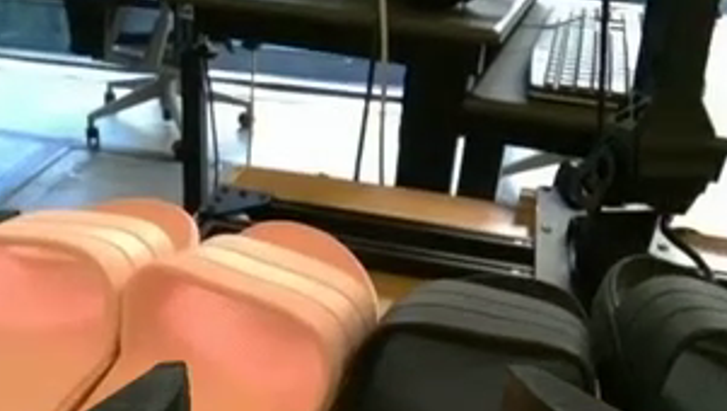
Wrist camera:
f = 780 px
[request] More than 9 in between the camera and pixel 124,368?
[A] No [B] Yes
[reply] B
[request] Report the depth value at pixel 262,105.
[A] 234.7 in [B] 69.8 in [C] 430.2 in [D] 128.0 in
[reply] D
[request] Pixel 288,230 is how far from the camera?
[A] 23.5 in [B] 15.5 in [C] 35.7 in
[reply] B
